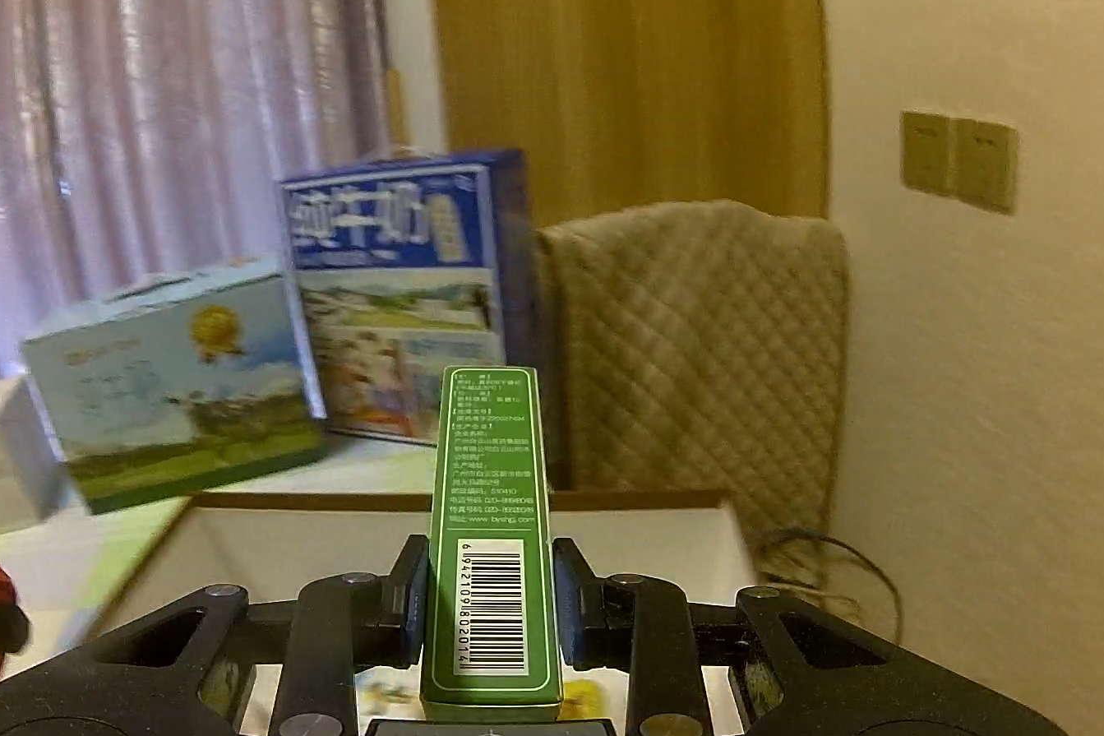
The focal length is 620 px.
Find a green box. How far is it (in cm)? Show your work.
Pixel: (490, 535)
Endpoints: (429, 543), (549, 546)
Size in the image = sqrt((549 - 429)**2 + (546 - 543)**2) = 120 px
True size ~ 2.6 cm
Distance = focal length * true size / size in the image = 620 * 2.6 / 120 = 13.4 cm
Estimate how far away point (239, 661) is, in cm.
7.7
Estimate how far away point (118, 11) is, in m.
1.043
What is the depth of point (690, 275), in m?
0.662
